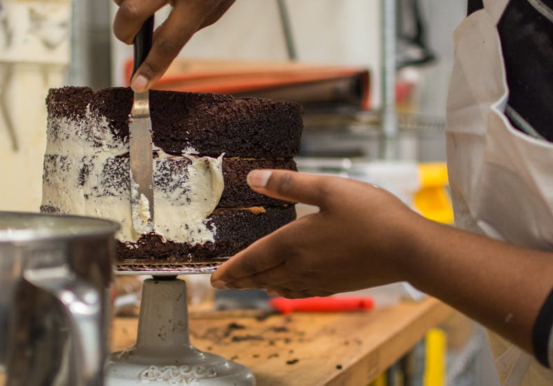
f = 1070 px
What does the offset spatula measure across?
1.8 cm

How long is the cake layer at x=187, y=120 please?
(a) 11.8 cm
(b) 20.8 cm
b

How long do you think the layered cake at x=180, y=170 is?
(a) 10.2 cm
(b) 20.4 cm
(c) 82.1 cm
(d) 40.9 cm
b

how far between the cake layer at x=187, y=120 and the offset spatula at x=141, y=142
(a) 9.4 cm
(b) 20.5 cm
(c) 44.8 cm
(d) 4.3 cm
d

